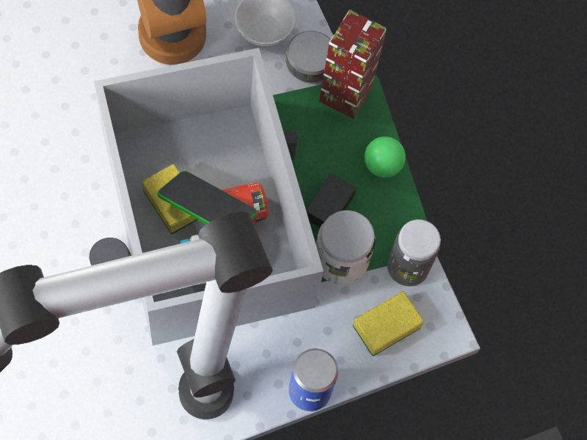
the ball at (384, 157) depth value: 2.07 m
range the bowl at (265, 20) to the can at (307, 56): 0.11 m
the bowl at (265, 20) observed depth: 2.22 m
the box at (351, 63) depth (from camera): 2.00 m
